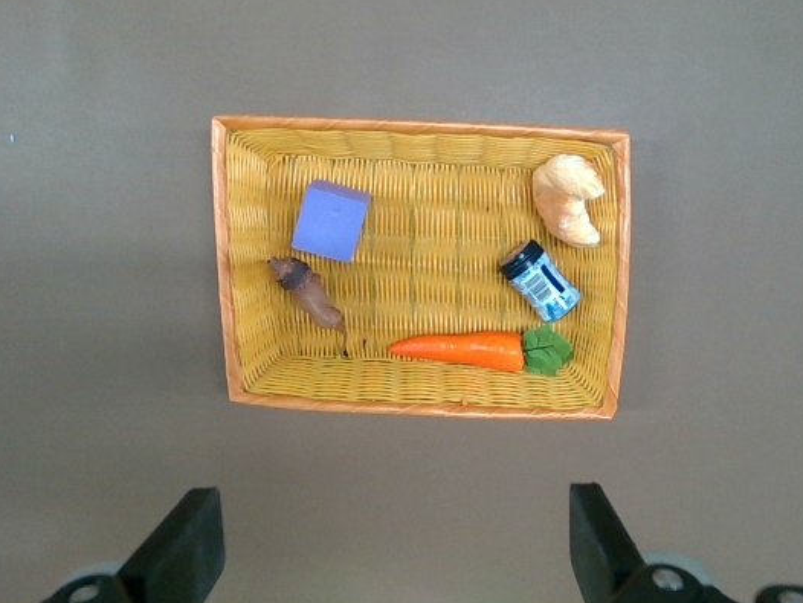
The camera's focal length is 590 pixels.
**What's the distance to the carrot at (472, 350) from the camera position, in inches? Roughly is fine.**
about 24 inches

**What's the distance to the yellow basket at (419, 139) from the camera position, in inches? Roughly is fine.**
about 22 inches

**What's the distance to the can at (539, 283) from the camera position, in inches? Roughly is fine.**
about 23 inches

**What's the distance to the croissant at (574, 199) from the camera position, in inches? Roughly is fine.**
about 22 inches

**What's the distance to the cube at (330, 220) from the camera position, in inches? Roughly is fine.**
about 22 inches

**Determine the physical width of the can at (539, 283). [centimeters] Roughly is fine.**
about 4 centimeters

